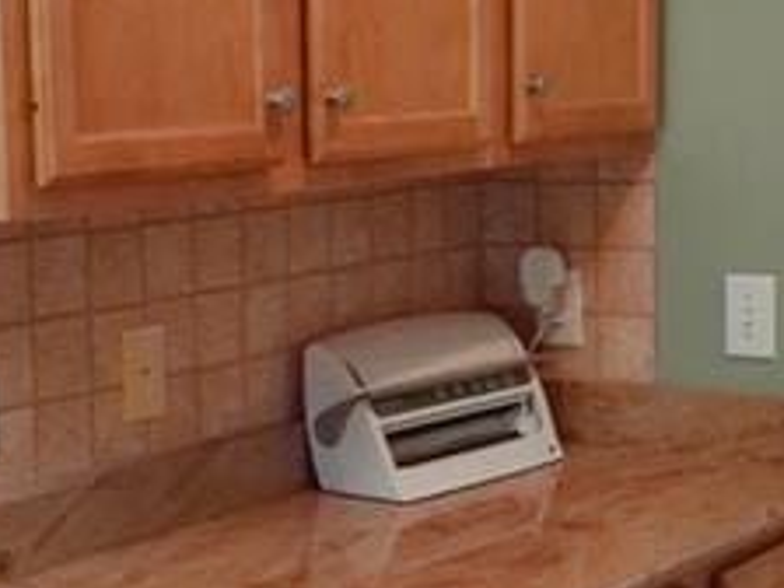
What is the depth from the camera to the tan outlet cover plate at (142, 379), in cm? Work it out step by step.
Edges: (143, 326), (144, 423)
Actual size parallel to the image plane ≈ 12.5 cm
Size in pixels = √((144 − 143)² + (423 − 326)²) = 97 px
Focal length ≈ 2040 px
Distance from the camera = focal length × actual size / size in pixels = 2040 × 12.5 / 97 = 262.9 cm
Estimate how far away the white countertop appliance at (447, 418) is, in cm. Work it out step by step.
Edges: (300, 407), (550, 407)
Actual size parallel to the image plane ≈ 35.2 cm
Size in pixels = 550 − 300 = 250 px
Distance from the camera = focal length × actual size / size in pixels = 2040 × 35.2 / 250 = 287.2 cm
